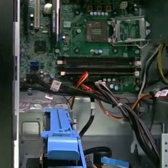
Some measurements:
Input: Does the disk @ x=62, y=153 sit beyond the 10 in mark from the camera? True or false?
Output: False
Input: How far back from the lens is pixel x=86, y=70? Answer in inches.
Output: Pixel x=86, y=70 is at a depth of 17.9 in.
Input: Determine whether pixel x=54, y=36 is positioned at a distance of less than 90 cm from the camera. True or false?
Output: True
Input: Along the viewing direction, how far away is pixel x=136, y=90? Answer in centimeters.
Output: Seen from the camera, pixel x=136, y=90 lies at a depth of 48.3 cm.
